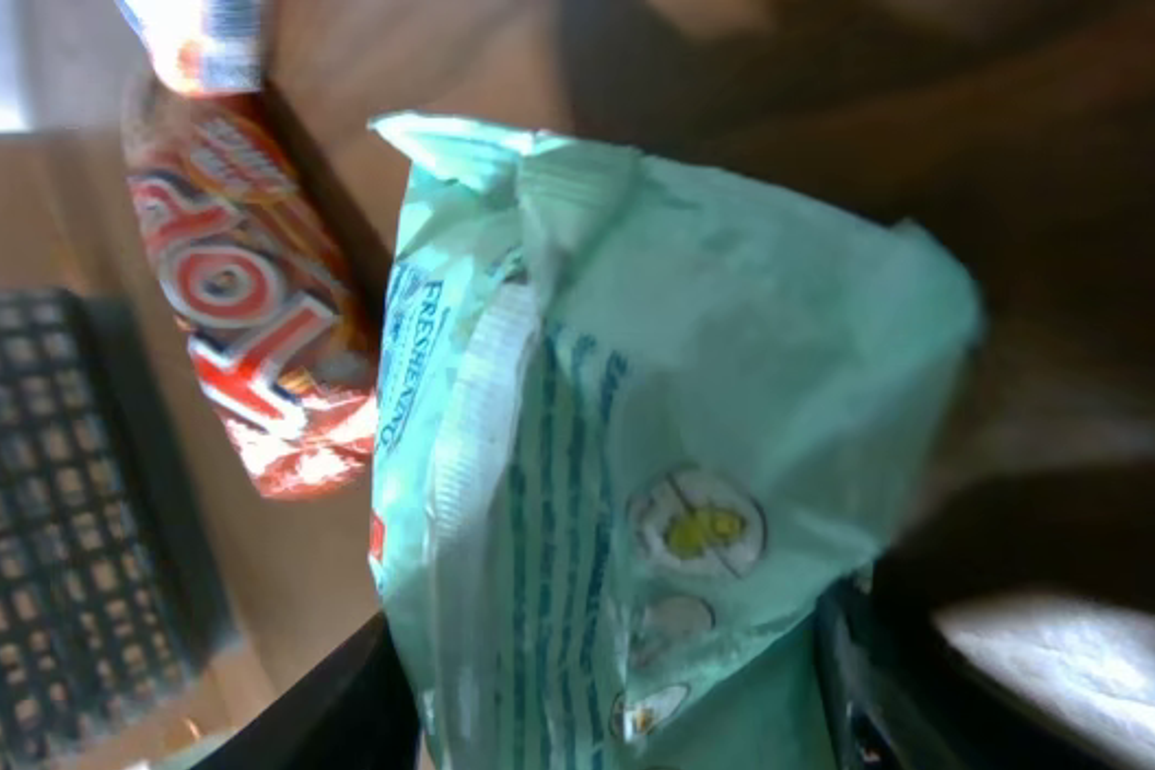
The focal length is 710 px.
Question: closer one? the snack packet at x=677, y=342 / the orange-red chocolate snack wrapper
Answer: the snack packet

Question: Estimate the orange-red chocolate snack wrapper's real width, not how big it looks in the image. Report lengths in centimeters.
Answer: 4.0cm

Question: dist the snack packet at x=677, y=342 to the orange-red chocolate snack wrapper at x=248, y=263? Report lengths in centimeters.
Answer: 13.7cm

